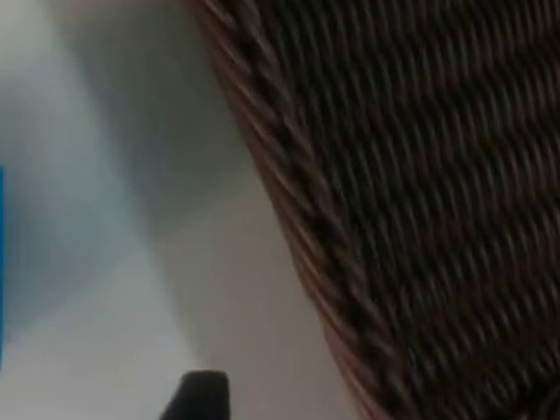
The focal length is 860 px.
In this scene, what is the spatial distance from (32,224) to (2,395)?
5.0 centimetres

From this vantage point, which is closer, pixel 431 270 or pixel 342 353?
pixel 342 353

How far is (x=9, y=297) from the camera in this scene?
0.251 m

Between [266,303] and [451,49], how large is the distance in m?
0.111

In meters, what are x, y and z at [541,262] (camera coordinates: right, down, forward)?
(0.091, 0.018, 0.305)

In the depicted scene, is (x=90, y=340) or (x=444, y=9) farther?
(x=444, y=9)

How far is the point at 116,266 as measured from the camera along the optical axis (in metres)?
0.263

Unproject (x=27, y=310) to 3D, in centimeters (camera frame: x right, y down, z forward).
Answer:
(-7.5, 3.0, 25.3)

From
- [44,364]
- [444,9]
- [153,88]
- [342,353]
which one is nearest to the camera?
[342,353]

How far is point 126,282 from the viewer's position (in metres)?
0.264

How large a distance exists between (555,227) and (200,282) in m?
0.129

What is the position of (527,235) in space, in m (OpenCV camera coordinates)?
(0.086, 0.009, 0.305)

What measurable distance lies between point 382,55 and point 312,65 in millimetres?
26

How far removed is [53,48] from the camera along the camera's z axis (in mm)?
265

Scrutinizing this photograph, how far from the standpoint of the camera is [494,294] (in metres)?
0.297

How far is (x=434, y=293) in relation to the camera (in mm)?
289

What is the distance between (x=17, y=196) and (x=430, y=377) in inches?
5.65

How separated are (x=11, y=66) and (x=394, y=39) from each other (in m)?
0.127

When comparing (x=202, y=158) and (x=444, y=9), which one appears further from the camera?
(x=444, y=9)

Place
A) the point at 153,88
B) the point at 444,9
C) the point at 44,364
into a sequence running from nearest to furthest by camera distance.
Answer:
1. the point at 44,364
2. the point at 153,88
3. the point at 444,9

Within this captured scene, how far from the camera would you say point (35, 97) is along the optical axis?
261 millimetres

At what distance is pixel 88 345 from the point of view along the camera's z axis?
25.7 centimetres

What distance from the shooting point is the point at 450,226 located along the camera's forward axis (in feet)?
0.964
